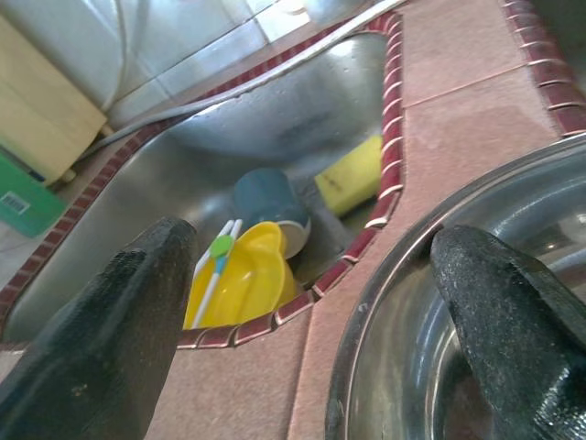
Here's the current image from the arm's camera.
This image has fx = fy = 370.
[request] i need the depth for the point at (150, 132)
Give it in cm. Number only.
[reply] 51.6
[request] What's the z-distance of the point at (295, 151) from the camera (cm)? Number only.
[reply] 47.6
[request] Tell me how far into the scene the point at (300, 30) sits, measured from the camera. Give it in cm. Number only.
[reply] 43.4
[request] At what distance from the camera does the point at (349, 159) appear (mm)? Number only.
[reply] 429
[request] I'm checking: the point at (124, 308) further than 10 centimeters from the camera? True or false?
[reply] False
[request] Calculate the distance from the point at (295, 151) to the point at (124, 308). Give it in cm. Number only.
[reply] 42.7
